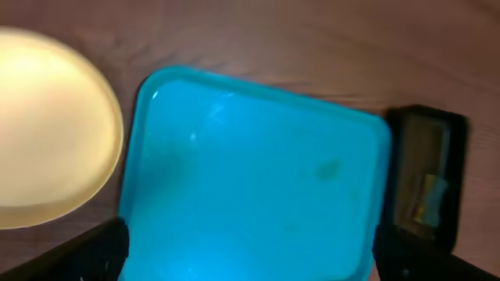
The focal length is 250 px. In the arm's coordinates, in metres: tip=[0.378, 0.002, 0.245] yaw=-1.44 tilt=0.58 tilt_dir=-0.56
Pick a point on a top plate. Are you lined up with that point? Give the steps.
Top plate: at (255, 171)
Going straight down, the gripper lands at: (175, 164)
Gap right in the picture ≈ 0.111 m
Gap up in the picture ≈ -0.014 m
Picture right, in the arm's axes = (cos(yaw), sin(yaw)) = (cos(-1.44), sin(-1.44)) = (0.130, -0.991)
Picture up, in the arm's axes = (-sin(yaw), cos(yaw)) = (0.991, 0.130)
Move = gap right × picture right + gap up × picture up = 0.111 × (0.130, -0.991) + (-0.014) × (0.991, 0.130) = (0.001, -0.112) m
Target = tip + move = (0.378, 0.002) + (0.001, -0.112) = (0.379, -0.110) m
Distance to move = √(0.001² + (-0.112)²) = 0.112 m
Lined up (within 0.02 m)? 0.112 ≥ 0.02, so no
